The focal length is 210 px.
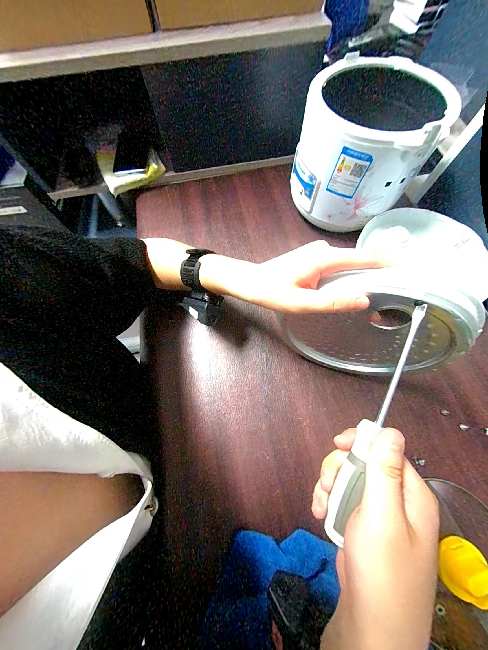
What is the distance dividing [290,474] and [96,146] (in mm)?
773

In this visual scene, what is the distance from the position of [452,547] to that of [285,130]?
0.844 meters

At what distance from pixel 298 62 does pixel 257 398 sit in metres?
0.630

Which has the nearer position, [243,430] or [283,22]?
[243,430]

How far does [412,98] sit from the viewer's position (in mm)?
362

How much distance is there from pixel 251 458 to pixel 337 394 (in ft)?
0.526

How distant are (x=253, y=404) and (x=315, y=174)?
0.388 meters

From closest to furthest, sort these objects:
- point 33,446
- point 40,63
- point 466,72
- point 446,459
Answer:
point 33,446
point 446,459
point 40,63
point 466,72

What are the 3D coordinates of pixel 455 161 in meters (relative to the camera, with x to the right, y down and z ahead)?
(0.383, -0.296, 0.387)

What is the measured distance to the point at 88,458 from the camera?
0.497 ft

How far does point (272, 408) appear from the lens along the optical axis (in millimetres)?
329

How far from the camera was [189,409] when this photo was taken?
330mm

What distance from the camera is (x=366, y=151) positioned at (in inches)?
11.52

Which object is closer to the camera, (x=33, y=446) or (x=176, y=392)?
(x=33, y=446)

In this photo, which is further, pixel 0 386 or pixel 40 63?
pixel 40 63

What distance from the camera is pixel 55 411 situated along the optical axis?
146 millimetres

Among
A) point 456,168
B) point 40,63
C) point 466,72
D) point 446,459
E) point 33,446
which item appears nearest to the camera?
point 33,446

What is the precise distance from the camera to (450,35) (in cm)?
54.9

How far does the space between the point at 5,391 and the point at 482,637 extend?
20.38 inches

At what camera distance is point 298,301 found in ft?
0.630

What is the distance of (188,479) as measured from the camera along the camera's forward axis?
296 mm

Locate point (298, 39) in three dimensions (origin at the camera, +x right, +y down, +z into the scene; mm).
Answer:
(94, -491, 367)

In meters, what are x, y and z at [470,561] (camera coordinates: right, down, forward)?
(0.250, 0.260, 0.235)
